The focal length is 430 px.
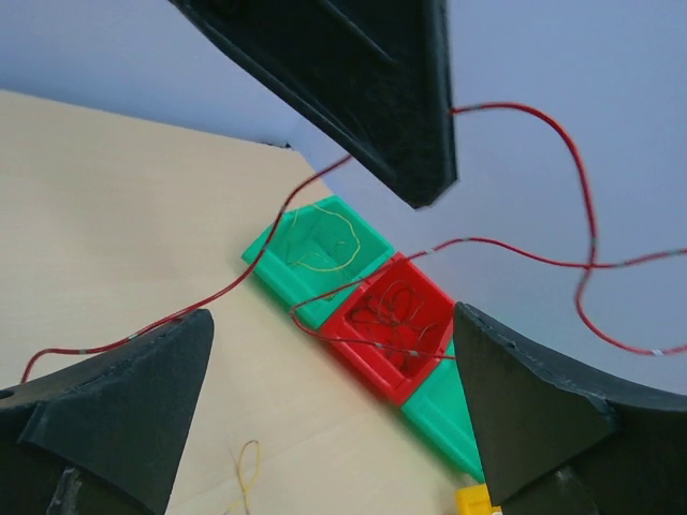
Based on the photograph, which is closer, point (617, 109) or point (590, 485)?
point (590, 485)

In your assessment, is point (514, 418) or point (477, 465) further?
point (477, 465)

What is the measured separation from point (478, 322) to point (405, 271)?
18.23 inches

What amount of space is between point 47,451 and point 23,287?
34.3 cm

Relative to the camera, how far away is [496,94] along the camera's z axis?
60.4cm

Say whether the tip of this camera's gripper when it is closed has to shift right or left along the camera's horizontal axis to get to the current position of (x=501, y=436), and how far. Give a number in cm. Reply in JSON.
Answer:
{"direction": "right", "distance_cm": 4.3}

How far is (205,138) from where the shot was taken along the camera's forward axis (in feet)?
2.228

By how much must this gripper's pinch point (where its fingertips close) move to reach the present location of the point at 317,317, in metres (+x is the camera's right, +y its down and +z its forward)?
(-0.026, 0.043, 0.316)

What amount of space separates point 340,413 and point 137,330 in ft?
0.689

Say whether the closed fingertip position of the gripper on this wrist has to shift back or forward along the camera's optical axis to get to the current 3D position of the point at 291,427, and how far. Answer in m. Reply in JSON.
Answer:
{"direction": "forward", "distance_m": 0.238}

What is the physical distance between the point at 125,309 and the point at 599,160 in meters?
0.563

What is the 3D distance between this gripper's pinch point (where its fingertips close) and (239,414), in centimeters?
26.0

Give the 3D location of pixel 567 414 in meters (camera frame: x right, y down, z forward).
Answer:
(0.038, 0.027, 0.072)

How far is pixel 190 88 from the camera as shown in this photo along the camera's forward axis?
2.211 feet

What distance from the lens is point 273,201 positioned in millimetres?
660

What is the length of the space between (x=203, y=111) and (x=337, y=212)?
0.324 meters

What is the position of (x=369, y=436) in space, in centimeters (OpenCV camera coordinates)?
(2.5, 18.0, 43.2)

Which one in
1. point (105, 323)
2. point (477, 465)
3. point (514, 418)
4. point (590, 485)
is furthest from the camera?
point (477, 465)

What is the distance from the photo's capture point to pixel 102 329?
35.0 centimetres

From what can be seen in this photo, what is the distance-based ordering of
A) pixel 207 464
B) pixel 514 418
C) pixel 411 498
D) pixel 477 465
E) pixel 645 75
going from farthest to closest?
1. pixel 645 75
2. pixel 477 465
3. pixel 411 498
4. pixel 207 464
5. pixel 514 418

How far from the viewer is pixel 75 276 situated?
371 millimetres

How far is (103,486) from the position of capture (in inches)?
3.26

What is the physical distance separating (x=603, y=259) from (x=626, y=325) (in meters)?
0.085

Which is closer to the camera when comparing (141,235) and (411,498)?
(411,498)

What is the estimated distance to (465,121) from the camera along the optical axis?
63.6 centimetres

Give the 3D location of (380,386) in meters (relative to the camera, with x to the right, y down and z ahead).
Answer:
(0.038, 0.136, 0.455)

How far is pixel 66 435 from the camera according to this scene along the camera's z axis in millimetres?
72
